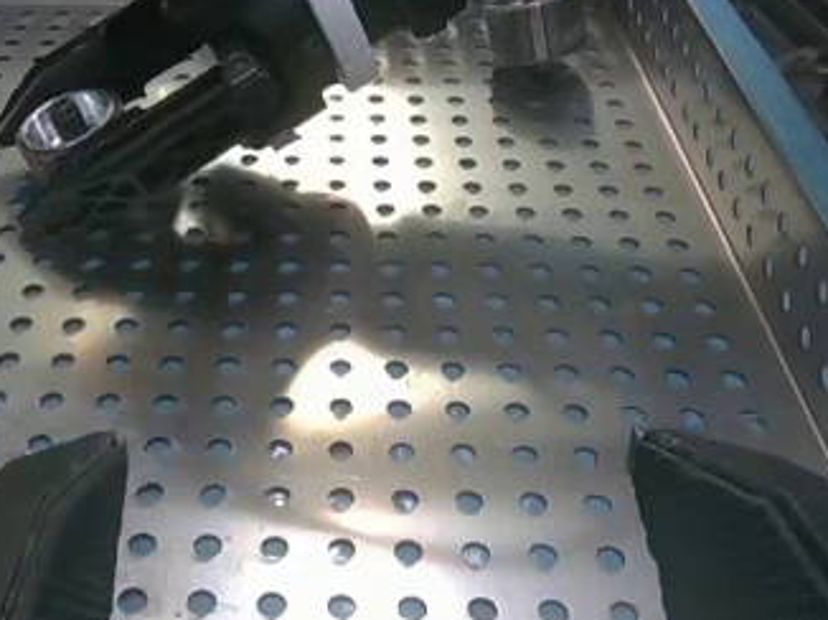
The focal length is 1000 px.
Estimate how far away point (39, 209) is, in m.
0.31
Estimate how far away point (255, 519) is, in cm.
22.8
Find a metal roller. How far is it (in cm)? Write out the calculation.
Location: (59, 120)
Opposite edges: (24, 157), (100, 90)
Size in the image = sqrt((100 - 24)**2 + (157 - 90)**2) = 101 px
Physical size ~ 3.2 cm
Distance from the camera = focal length * physical size / size in the image = 1000 * 3.2 / 101 = 31.7 cm
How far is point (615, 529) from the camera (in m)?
0.23
